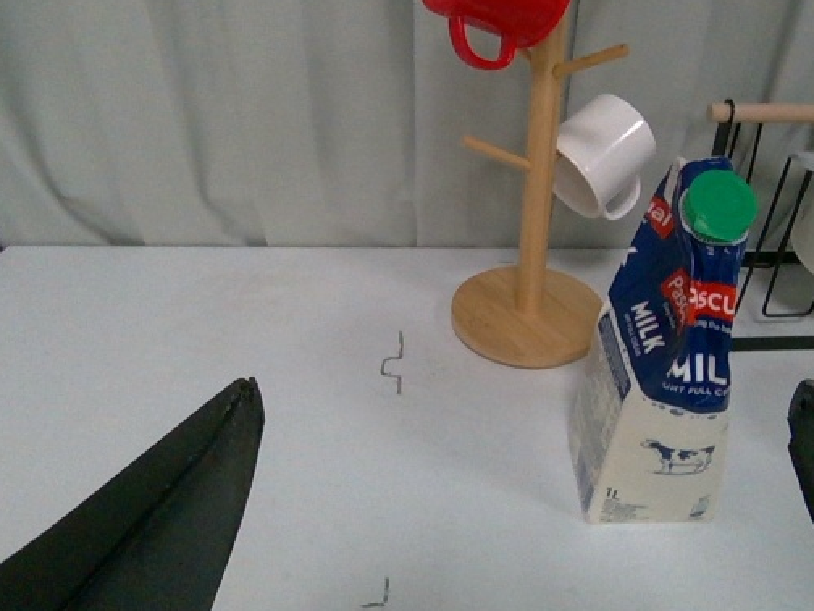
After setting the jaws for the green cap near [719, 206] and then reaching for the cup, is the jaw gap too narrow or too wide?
too narrow

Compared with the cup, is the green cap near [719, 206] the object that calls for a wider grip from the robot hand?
no

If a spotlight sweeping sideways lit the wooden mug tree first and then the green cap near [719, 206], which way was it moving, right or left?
right

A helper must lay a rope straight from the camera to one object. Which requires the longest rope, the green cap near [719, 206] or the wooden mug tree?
the wooden mug tree

